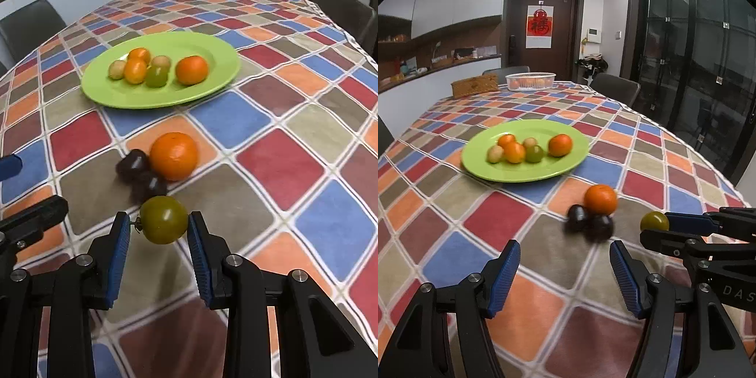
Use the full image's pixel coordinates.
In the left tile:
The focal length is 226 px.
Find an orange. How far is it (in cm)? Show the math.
Pixel: (173, 156)
Opposite edges: (155, 139), (193, 171)
Size in pixels = sqrt((193 - 155)^2 + (171 - 139)^2) = 50 px
True size ≈ 3.9 cm
Depth = focal length * true size / size in pixels = 226 * 3.9 / 50 = 17.6 cm
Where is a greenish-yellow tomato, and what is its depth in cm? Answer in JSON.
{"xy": [163, 220], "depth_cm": 11.0}
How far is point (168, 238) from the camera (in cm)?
11.1
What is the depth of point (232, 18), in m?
0.438
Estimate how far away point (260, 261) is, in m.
0.133
